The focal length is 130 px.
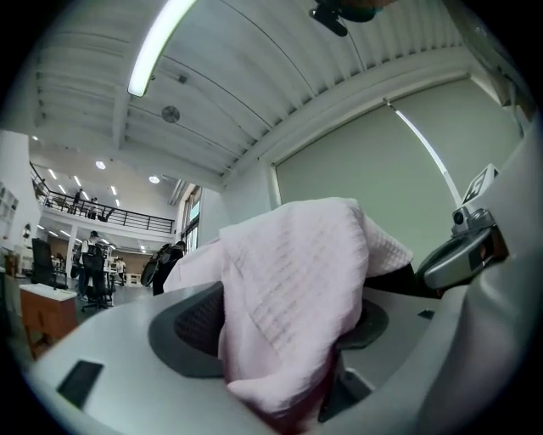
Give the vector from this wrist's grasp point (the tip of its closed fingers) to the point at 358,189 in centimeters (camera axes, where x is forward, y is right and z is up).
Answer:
(99.1, 83.6, 33.4)

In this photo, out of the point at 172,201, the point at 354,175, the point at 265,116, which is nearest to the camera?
the point at 354,175

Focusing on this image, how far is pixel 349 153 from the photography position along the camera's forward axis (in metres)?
1.197

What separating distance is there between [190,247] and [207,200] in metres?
2.704

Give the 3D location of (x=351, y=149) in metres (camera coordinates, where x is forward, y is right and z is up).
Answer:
(1.187, 0.880, 0.760)

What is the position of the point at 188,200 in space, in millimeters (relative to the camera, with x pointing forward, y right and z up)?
(6387, -4646, 1033)

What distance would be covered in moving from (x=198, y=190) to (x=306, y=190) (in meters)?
5.756

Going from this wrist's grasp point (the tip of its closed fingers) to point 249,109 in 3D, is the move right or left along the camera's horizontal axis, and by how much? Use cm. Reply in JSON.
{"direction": "left", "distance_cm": 28.7}

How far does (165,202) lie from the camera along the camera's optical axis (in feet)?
19.835

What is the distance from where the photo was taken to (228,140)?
1710mm

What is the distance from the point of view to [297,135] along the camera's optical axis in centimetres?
149.7

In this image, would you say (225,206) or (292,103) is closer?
(292,103)

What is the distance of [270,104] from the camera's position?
1278mm

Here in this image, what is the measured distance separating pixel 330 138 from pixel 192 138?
1.924 m

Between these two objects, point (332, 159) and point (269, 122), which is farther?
point (269, 122)

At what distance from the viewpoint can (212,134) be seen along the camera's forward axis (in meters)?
1.557

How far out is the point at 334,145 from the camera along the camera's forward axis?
4.363 feet

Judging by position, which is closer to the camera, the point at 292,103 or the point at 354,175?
the point at 354,175

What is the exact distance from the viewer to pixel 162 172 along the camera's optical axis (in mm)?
1654

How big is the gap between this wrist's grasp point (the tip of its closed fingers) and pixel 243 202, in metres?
1.882

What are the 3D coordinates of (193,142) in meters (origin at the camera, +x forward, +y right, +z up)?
(1.592, -1.180, 1.152)

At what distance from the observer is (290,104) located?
4.299 ft

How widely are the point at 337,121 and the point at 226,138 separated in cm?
153.9

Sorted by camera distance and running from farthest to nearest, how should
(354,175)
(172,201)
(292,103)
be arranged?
1. (172,201)
2. (292,103)
3. (354,175)

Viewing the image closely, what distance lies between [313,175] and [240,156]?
4.353 feet

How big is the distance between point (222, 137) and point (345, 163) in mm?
1691
